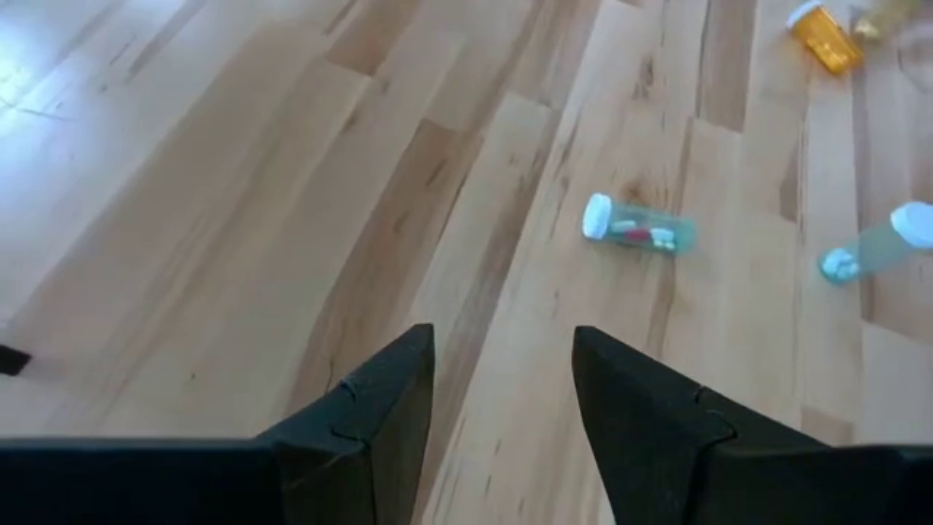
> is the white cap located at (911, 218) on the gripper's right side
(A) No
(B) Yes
(B)
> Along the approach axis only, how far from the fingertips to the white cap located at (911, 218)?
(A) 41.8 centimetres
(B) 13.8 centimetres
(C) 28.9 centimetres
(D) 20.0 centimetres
(B)
